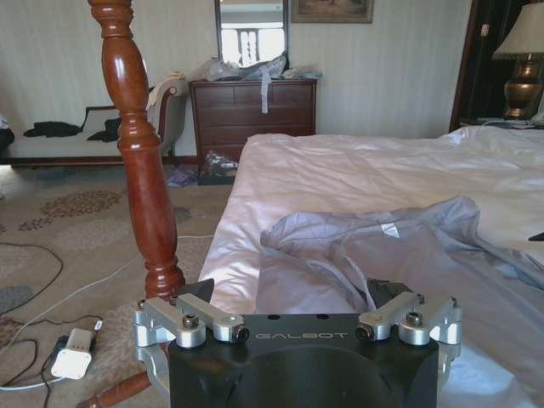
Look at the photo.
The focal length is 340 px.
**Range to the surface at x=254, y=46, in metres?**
3.347 metres

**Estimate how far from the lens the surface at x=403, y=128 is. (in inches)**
147.7 inches

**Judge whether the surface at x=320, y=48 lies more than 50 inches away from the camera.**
yes

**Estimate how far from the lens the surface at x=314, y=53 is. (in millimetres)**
3429 millimetres

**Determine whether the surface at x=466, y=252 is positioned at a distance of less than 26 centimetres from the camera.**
no

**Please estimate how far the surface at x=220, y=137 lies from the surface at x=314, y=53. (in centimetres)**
131.6 centimetres

